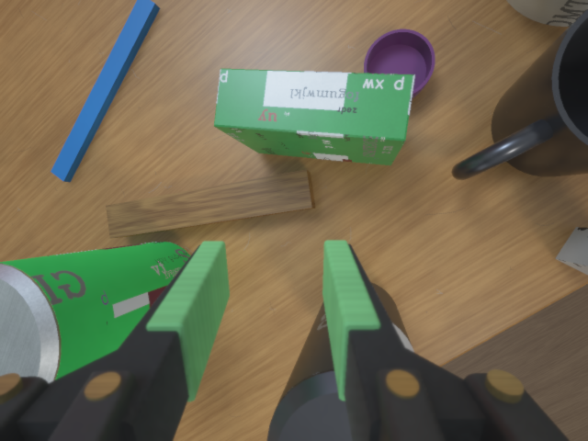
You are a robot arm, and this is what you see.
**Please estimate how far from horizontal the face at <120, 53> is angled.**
0 deg

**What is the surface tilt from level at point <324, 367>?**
89 deg

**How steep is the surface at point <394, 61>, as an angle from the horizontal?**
0 deg

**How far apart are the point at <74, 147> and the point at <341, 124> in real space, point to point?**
235 millimetres

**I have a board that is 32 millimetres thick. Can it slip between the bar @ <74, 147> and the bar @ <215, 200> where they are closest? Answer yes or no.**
yes

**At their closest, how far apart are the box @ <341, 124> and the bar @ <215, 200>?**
10 millimetres

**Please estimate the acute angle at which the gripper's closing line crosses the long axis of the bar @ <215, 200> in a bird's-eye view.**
8 deg

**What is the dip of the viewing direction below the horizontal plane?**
78 deg

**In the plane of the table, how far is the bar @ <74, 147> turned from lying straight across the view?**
57 deg

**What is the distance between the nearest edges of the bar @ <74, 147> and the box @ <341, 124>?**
121 millimetres

